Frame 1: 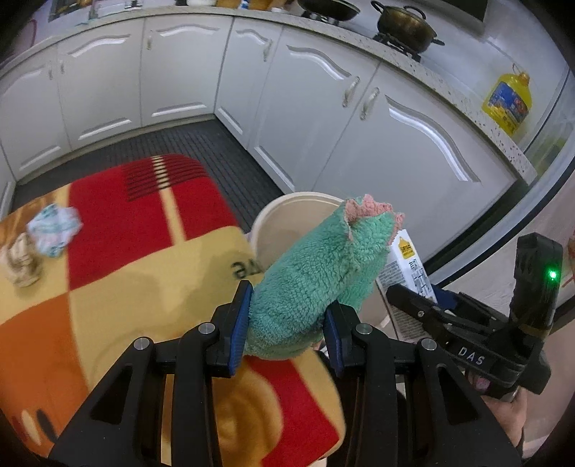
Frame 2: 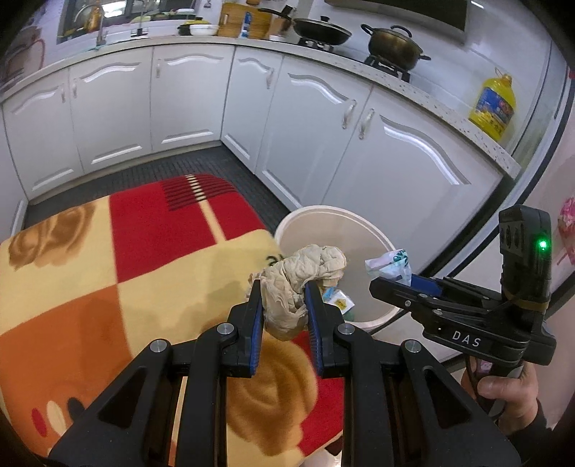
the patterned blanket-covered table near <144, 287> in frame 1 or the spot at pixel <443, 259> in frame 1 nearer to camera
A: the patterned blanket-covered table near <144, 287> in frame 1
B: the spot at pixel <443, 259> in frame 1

A

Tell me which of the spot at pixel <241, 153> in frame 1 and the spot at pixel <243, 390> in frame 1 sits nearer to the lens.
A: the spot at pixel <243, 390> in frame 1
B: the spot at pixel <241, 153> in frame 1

A

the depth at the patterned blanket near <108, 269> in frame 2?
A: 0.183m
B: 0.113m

A

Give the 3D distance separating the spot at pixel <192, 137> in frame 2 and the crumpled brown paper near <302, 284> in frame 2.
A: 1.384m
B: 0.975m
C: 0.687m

A

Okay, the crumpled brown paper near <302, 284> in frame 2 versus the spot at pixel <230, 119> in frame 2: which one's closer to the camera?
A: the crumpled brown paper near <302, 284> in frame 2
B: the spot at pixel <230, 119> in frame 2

A

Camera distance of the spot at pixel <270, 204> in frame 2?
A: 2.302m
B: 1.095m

B

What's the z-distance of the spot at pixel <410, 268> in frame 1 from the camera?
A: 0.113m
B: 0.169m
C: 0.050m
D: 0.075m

B

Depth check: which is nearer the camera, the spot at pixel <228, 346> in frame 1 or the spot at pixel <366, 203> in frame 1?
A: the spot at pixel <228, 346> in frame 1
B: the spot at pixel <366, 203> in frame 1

A

